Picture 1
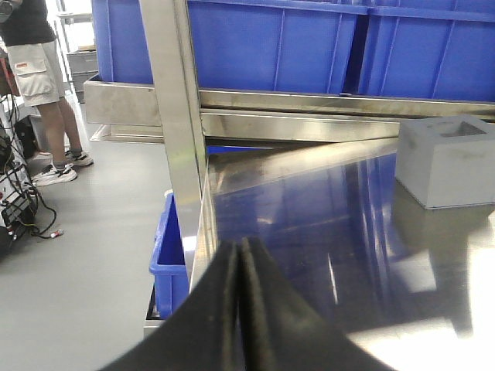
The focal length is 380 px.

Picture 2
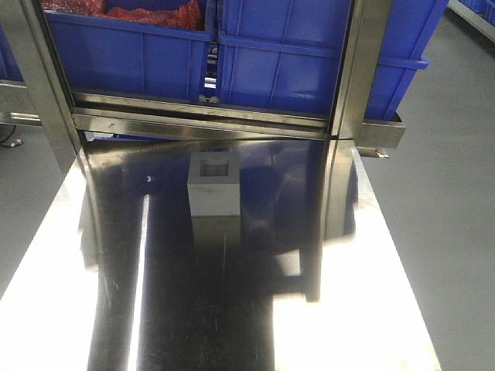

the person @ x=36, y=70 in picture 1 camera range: 221.8 cm
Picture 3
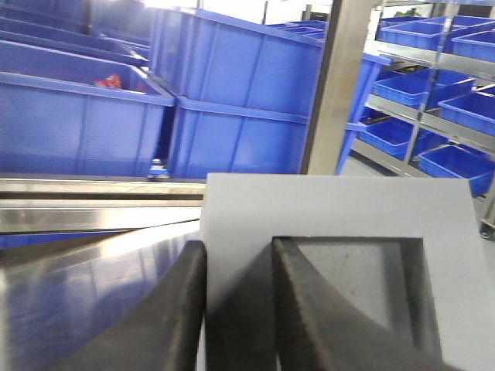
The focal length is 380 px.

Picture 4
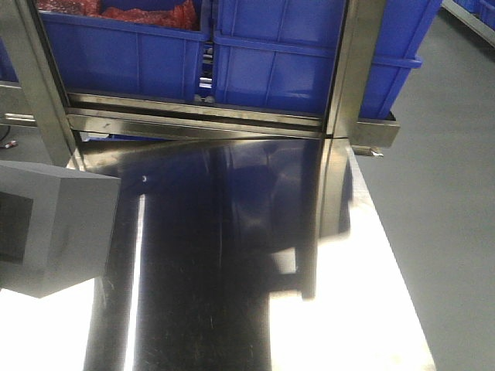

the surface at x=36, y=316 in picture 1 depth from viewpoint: 141.9 cm
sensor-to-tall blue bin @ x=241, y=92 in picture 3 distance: 75.6 cm
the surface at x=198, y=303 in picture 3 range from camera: 10.0 cm
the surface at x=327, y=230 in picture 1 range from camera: 41.6 cm
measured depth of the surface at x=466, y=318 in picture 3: 12.0 cm
